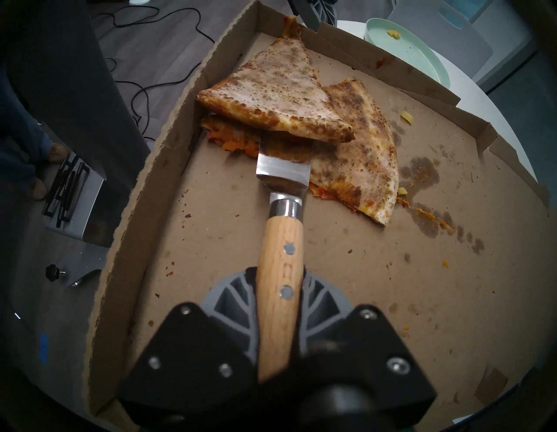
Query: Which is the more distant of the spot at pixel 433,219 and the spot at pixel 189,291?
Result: the spot at pixel 433,219
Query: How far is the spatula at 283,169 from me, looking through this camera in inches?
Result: 6.1 inches
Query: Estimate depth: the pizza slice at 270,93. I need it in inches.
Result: 7.1 inches
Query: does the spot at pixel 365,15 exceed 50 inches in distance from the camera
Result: yes
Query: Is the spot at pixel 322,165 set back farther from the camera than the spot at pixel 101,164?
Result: no
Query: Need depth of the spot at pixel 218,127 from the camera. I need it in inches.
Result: 7.2 inches
